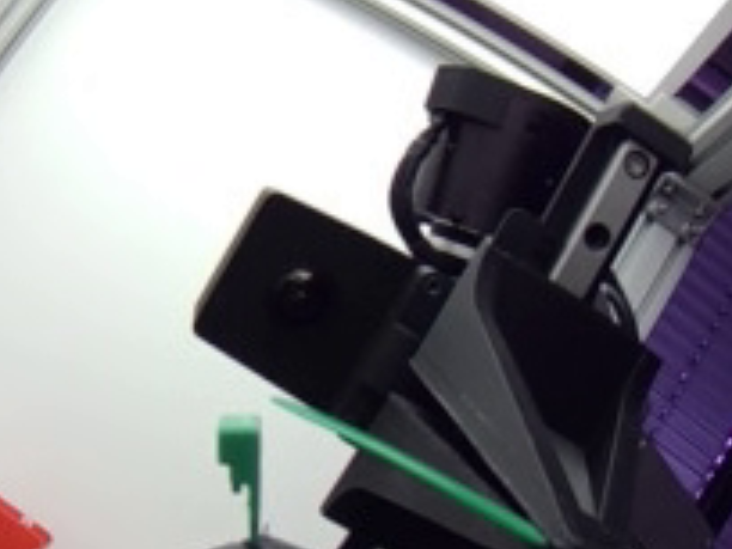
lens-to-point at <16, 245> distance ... 32.5 in
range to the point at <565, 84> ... 32.4 in
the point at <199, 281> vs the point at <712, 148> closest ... The point at <712, 148>
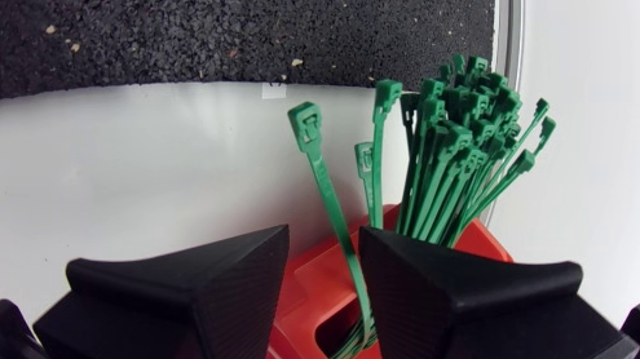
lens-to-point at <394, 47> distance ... 6.9 in
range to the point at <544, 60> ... 13.6 in
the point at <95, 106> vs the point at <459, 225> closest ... The point at <95, 106>
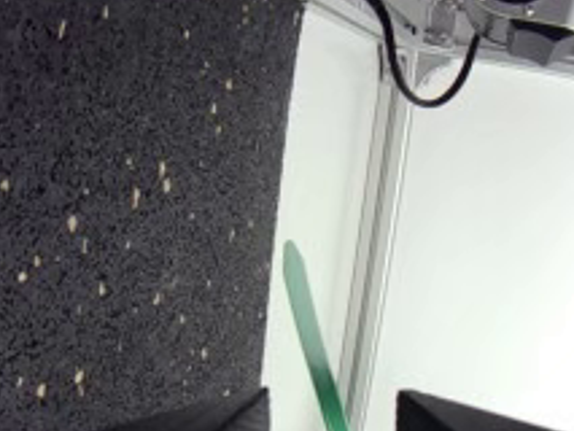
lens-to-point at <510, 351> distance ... 29.2 in
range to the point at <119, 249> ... 8.9 in
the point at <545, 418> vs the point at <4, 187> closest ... The point at <4, 187>
